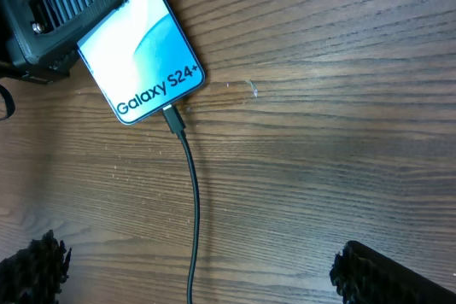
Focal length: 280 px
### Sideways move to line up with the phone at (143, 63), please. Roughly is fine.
Left 5 centimetres.

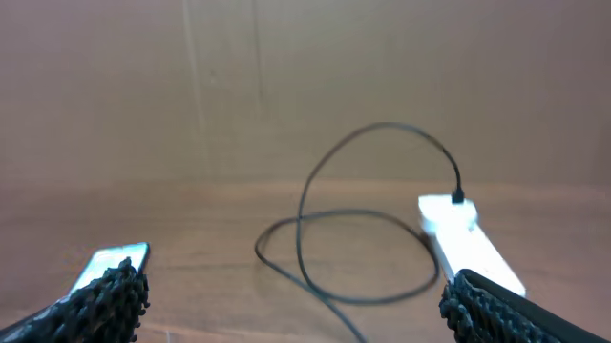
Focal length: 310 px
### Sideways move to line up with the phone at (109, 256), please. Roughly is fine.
Left 27 centimetres.

